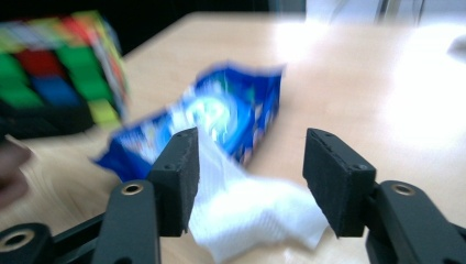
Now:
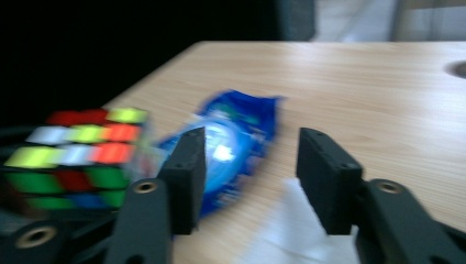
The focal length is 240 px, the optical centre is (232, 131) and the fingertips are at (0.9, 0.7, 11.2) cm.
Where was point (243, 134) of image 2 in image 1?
[242, 110]
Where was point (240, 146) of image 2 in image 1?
[238, 123]
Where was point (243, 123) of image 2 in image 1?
[242, 98]
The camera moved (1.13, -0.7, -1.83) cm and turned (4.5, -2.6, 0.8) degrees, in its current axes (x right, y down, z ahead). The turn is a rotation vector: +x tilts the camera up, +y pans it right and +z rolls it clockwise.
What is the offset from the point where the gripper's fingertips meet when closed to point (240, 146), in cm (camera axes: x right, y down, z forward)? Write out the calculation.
Same point in image 1: (238, 123)
Lens distortion: small
With the camera's turn undone = (238, 123) rotated by (-4.5, 2.6, -0.8) degrees = (249, 142)
Shift in x = 249 - 240 = 9 px, too small to triangulate
Depth ≈ 27.0 cm
Right of the camera = (x - centre x) · depth / focal length = (240 - 232) · 27.0 / 240 = 0.9 cm
Down from the camera = (y - centre y) · depth / focal length = (146 - 131) · 27.0 / 240 = 1.7 cm
Offset = (right, down, depth) - fingertips = (0.9, 1.7, 27.0) - (0.9, 0.7, 11.2) = (0.0, 1.0, 15.8) cm
Would closing now pinch that exact spot? no
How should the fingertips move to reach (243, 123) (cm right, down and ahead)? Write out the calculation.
Same point in image 1: (242, 98)
Lens distortion: small
With the camera's turn undone = (242, 98) rotated by (-4.5, 2.6, -0.8) degrees = (252, 117)
Shift in x = 252 - 243 = 9 px, too small to triangulate
Depth ≈ 30.9 cm
Right of the camera = (x - centre x) · depth / focal length = (243 - 232) · 30.9 / 240 = 1.4 cm
Down from the camera = (y - centre y) · depth / focal length = (123 - 131) · 30.9 / 240 = -1.0 cm
Offset = (right, down, depth) - fingertips = (1.4, -1.0, 30.9) - (0.9, 0.7, 11.2) = (0.5, -1.7, 19.7) cm
Would closing now pinch that exact spot? no
